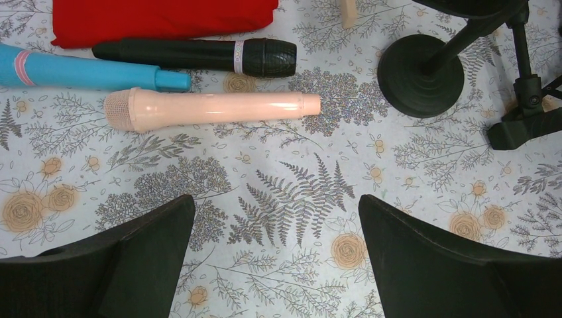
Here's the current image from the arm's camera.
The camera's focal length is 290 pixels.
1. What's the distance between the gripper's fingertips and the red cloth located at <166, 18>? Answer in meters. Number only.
0.291
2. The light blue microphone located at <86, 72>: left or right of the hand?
left
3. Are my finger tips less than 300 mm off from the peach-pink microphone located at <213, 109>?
yes
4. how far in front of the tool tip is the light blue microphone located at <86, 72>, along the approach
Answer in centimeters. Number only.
19.1
